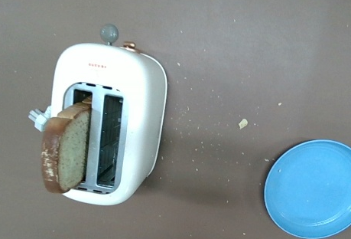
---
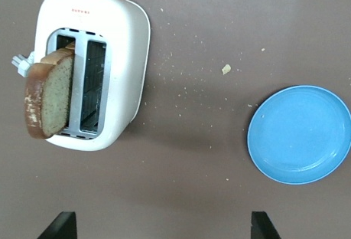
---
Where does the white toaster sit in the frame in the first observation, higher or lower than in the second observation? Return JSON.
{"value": "lower"}
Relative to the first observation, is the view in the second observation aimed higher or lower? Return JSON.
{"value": "lower"}
